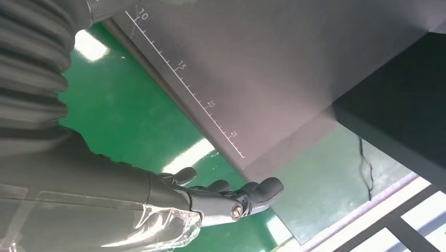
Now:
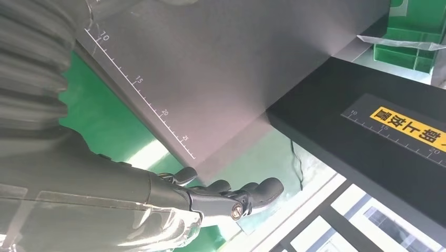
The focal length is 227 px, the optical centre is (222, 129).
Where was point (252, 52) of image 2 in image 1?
[318, 30]
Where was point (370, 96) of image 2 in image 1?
out of view
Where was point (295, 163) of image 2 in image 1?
[364, 167]
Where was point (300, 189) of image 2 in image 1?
[368, 199]
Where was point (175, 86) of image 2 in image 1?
[223, 74]
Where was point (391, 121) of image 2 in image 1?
out of view
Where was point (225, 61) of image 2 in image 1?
[283, 42]
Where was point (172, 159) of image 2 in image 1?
[219, 159]
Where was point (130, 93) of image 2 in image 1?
[172, 82]
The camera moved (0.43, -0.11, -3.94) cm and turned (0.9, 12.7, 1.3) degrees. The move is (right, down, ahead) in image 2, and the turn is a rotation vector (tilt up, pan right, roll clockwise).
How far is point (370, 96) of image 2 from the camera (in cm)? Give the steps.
In image 1: out of view, so can't triangulate
Depth by eye ≈ 27.0 cm
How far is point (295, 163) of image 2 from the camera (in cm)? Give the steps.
In image 1: (364, 167)
Lens distortion: small
Without the rotation = (364, 167) rotated by (-0.9, -12.7, -1.3) degrees = (303, 164)
Disparity in x = 303 − 295 = 8 px, too small to triangulate
Depth by eye ≈ 50.2 cm
